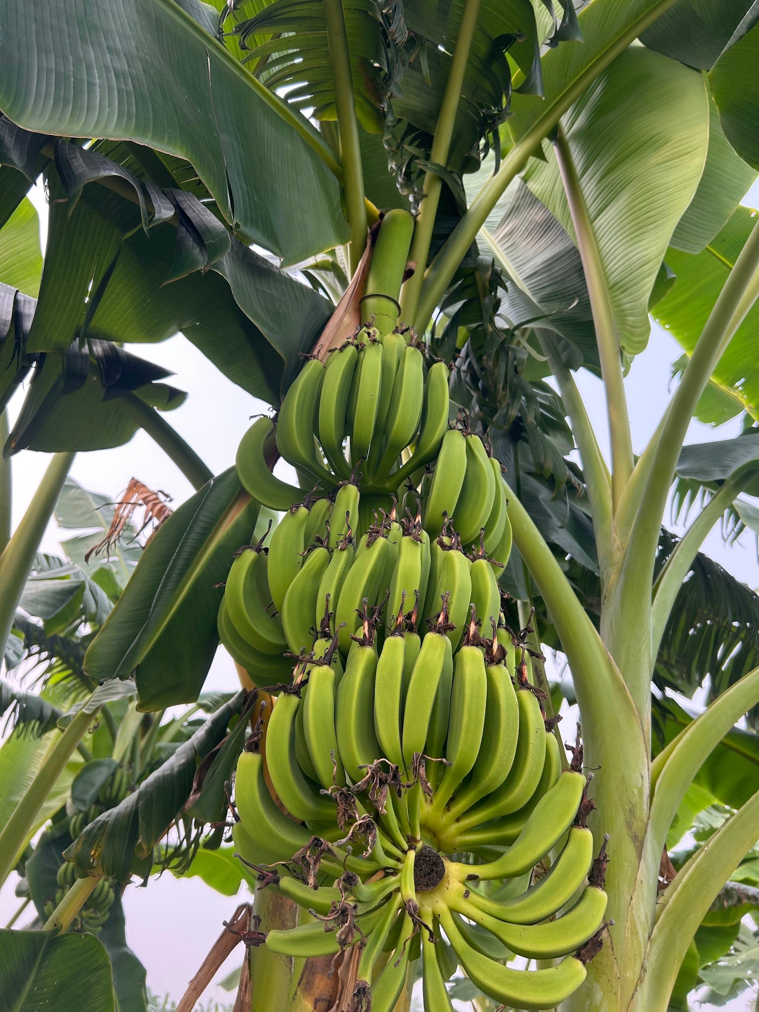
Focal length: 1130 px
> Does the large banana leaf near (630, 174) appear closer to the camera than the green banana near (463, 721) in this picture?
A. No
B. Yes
A.
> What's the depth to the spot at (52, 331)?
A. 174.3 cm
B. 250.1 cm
A.
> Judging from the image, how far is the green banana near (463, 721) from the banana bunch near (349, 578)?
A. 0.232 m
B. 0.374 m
A.
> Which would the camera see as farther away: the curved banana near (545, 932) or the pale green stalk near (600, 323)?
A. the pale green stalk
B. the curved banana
A.
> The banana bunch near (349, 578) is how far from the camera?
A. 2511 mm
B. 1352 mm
B.
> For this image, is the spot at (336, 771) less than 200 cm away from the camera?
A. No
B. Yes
B.
